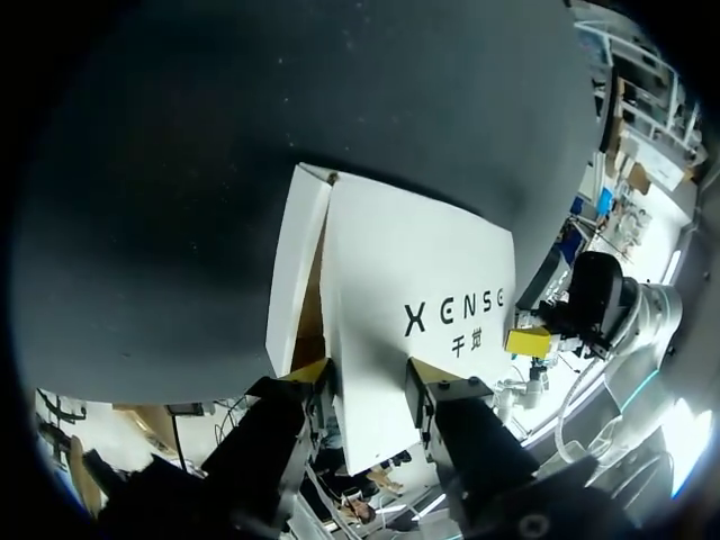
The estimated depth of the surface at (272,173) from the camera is 10.3 cm.
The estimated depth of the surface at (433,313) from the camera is 13.3 cm.
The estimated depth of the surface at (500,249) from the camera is 20.2 cm.
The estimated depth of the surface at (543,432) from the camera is 293.5 cm.
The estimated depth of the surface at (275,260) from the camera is 13.4 cm.
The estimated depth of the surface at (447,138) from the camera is 14.4 cm.
